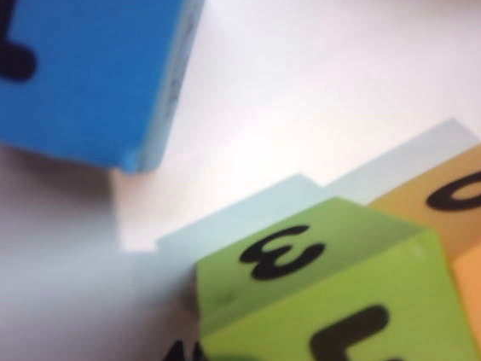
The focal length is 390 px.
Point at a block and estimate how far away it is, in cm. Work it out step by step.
Position in the image: (333, 303)
Opposite edges: (199, 303), (459, 301)
Size in the image = √((459 − 199)² + (303 − 301)²) = 260 px
Actual size ≈ 5.5 cm
Depth = focal length × actual size ÷ size in the image = 390 × 5.5 ÷ 260 = 8.2 cm
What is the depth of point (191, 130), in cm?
11.8
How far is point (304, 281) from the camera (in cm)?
7.8
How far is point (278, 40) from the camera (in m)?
0.116
